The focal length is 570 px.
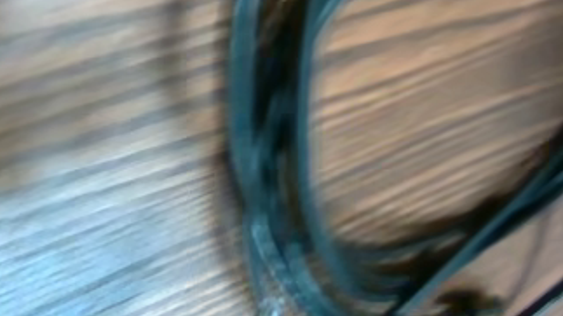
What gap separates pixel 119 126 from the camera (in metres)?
0.112

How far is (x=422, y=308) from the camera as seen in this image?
20.4 cm

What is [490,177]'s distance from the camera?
0.638ft

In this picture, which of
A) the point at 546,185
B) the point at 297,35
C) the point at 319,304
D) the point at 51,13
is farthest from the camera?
the point at 546,185

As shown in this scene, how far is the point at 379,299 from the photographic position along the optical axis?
0.179 metres

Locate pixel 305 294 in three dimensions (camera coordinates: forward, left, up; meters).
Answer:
(0.156, -0.006, -0.037)

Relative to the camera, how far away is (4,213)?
4.14 inches

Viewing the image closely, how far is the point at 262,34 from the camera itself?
12.2 cm

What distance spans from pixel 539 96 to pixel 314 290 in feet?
0.312

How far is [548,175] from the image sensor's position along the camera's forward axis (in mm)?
206

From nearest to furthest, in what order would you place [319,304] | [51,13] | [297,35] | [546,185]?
[51,13] < [297,35] < [319,304] < [546,185]

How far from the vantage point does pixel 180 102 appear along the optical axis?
0.118 metres

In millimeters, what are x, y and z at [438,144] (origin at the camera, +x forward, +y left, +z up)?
(172, -44, 4)

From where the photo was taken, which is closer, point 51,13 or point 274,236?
point 51,13

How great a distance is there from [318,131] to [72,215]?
0.063m

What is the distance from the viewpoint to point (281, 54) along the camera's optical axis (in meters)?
0.126

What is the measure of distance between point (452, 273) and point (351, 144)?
6.9cm

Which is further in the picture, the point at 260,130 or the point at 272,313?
the point at 272,313

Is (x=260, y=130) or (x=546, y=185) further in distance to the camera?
(x=546, y=185)

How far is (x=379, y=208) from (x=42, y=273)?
96mm

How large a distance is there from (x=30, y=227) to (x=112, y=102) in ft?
0.101

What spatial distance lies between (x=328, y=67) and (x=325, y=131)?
17 mm

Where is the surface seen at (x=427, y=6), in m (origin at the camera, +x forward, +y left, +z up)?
(0.148, -0.036, 0.038)
